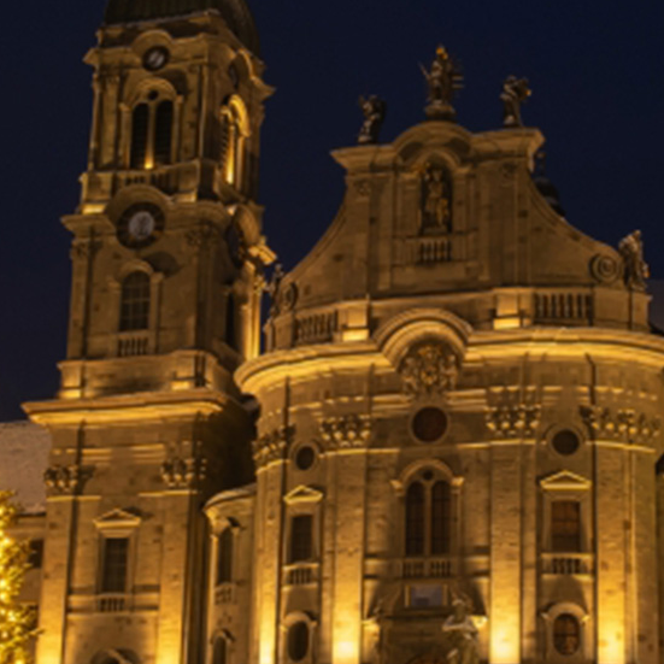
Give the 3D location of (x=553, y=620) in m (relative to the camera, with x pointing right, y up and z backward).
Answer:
(6.08, -7.89, -52.05)

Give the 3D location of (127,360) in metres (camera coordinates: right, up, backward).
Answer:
(-6.67, -0.94, -62.22)

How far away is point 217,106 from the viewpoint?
65.1 metres

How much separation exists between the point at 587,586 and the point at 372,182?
45.8ft

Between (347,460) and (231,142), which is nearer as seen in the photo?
(347,460)

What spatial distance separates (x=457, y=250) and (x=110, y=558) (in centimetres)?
1502

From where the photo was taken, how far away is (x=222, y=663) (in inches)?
2276

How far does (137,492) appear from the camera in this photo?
6069 cm

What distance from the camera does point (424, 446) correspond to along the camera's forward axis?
54.5 m

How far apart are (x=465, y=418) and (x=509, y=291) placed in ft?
12.8

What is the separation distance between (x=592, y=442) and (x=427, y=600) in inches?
252

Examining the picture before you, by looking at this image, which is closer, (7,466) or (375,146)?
(375,146)

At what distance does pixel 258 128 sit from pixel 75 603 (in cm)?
1958

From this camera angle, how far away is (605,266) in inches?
2175

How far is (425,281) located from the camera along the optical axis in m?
56.3

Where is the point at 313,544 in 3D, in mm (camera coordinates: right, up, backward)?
(-522, -6137, -55133)

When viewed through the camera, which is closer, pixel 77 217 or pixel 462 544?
pixel 462 544

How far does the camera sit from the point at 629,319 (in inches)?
2163

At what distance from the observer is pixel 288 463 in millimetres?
56131

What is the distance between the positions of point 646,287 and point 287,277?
11.0 meters

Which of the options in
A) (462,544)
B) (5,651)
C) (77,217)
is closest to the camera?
(5,651)

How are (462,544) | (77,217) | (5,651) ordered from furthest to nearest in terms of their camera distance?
(77,217) → (462,544) → (5,651)

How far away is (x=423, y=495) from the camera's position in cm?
5440
